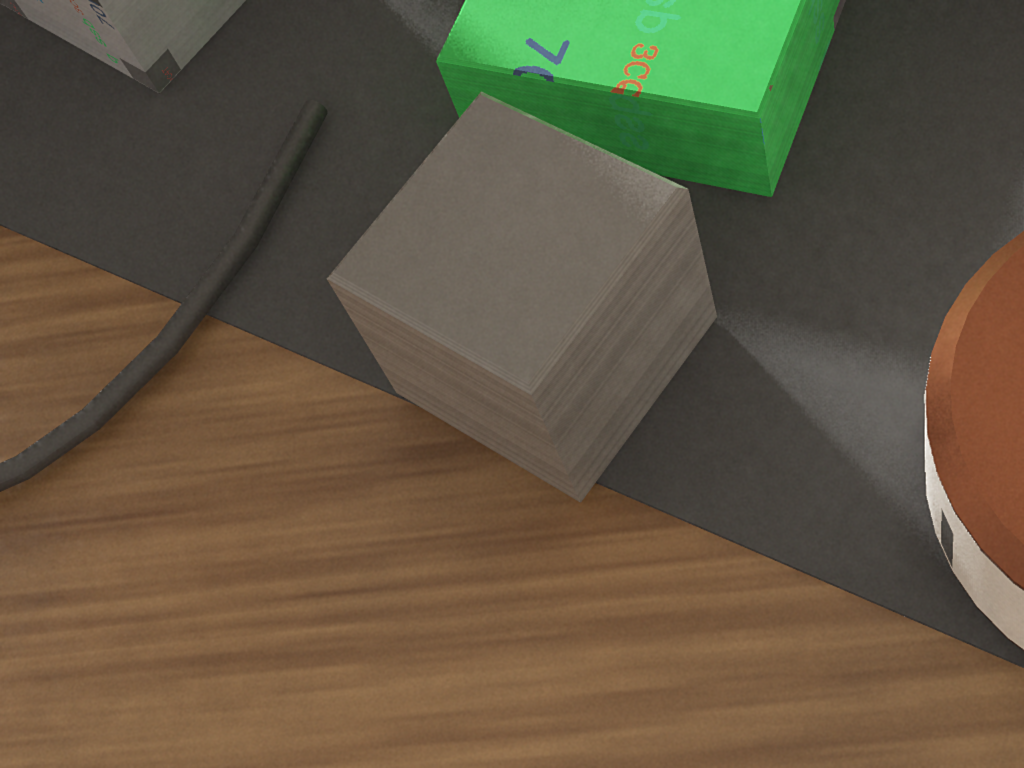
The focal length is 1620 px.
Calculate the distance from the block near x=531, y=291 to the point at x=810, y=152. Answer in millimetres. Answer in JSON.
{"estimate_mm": 88}
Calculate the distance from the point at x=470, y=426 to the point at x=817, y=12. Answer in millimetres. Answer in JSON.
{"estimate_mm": 111}
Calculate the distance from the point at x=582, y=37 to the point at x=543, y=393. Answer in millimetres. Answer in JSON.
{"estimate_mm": 90}
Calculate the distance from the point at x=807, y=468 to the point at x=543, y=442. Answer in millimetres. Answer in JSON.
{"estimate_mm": 51}
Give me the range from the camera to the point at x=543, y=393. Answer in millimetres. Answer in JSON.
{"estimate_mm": 273}
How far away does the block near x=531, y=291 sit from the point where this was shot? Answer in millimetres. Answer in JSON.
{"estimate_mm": 278}
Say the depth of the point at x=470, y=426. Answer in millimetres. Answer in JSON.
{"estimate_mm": 313}
